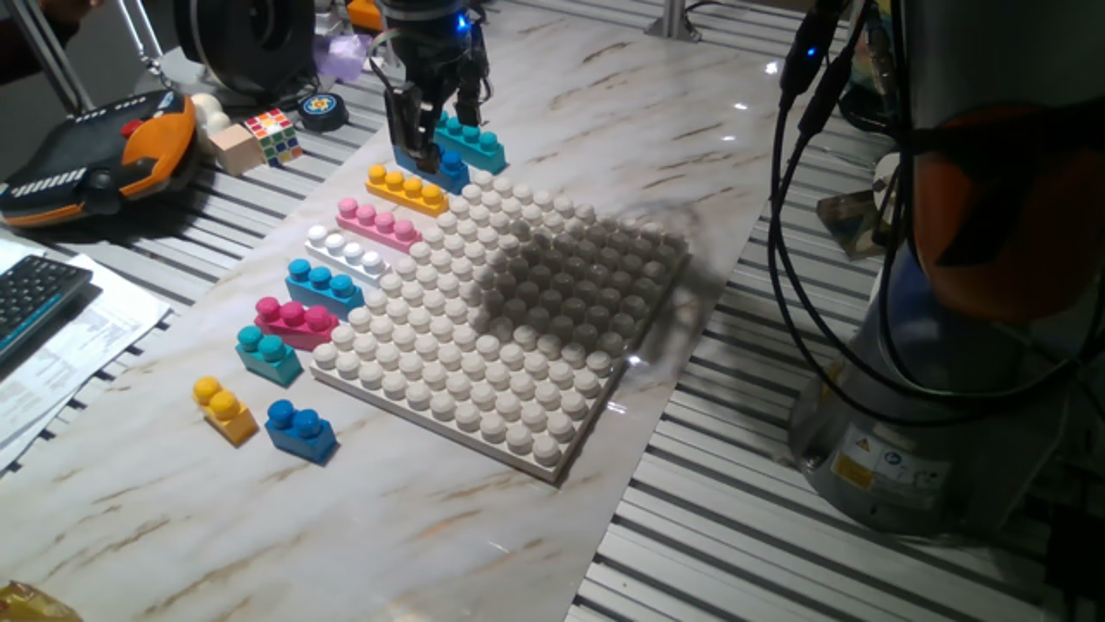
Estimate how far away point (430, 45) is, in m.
0.714
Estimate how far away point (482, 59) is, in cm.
82.2
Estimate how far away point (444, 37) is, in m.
0.712
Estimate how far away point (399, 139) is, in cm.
76.3
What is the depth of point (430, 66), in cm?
72.9
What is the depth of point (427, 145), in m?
0.778
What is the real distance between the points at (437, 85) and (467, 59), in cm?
9.0
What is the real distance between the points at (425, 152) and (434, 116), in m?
0.041
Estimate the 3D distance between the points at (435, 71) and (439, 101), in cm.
2.7
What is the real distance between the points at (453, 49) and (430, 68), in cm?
3.1
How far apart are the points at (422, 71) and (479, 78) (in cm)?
11.4
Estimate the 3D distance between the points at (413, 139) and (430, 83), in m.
0.055
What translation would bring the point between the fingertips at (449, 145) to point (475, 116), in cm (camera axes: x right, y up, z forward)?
2.6, 3.4, 1.4
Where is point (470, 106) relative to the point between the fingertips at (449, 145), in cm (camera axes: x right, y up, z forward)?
2.1, 4.4, 0.6
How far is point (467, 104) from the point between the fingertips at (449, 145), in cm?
4.9
